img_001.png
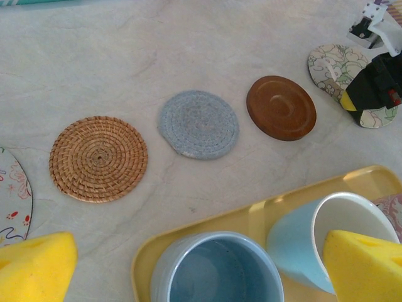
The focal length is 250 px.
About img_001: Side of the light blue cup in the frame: right.
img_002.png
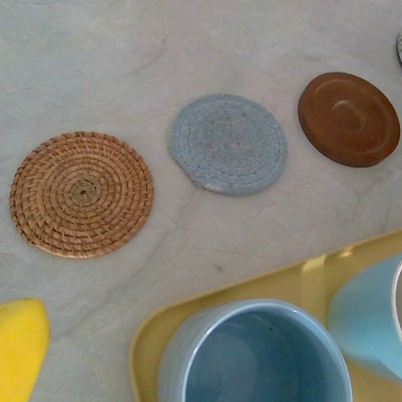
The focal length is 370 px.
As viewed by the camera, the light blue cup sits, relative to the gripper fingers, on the right.
